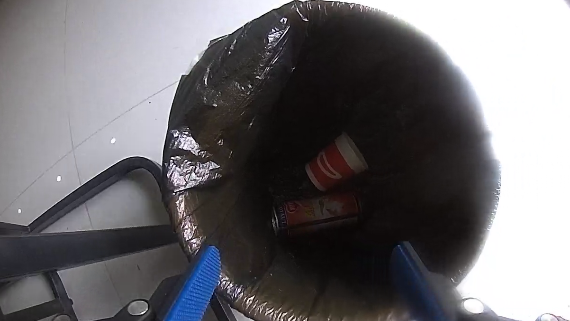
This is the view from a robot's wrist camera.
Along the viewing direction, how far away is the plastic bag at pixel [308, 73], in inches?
10.8
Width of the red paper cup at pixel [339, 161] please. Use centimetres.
5.6
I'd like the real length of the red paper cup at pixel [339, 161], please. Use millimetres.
84
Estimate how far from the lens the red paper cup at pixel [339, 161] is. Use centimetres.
42.7
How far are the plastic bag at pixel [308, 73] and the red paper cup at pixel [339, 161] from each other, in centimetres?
17.9
